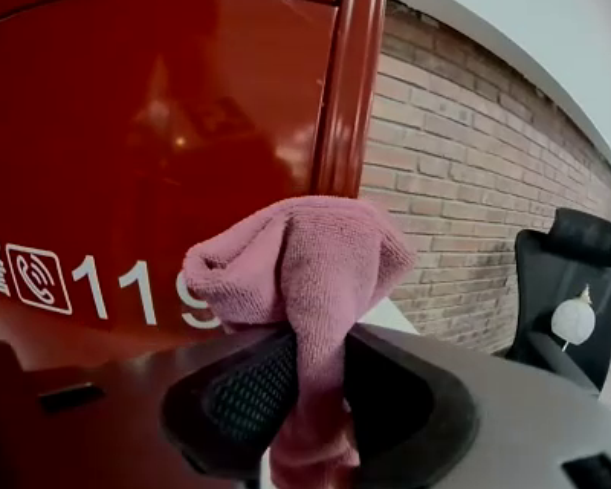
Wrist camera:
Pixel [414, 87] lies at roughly 483mm from the camera.
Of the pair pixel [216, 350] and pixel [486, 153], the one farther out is pixel [486, 153].
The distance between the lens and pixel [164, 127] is 79mm.
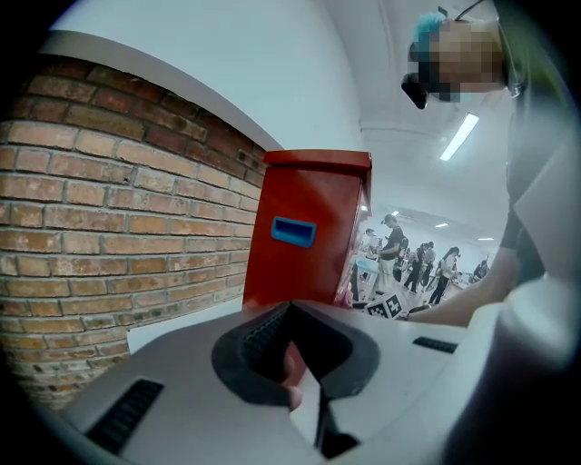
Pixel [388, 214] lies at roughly 3421mm from the camera.
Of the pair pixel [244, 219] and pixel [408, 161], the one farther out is pixel [408, 161].
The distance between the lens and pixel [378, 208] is 3582mm.
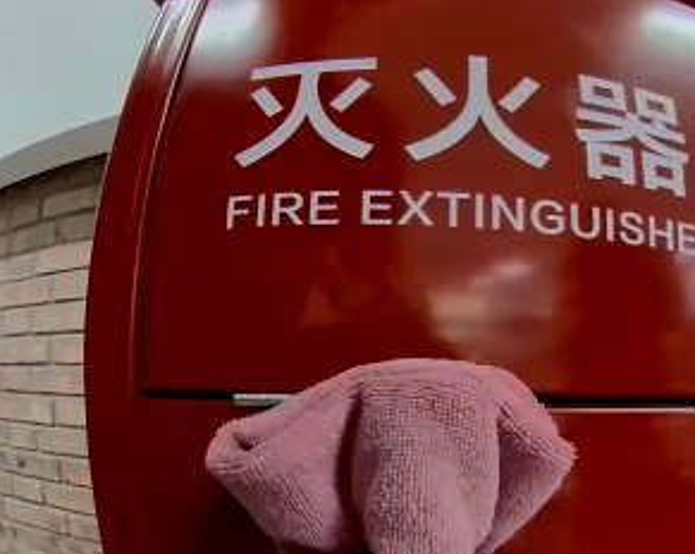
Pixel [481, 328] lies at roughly 105mm from the camera.
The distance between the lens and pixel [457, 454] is 85mm.
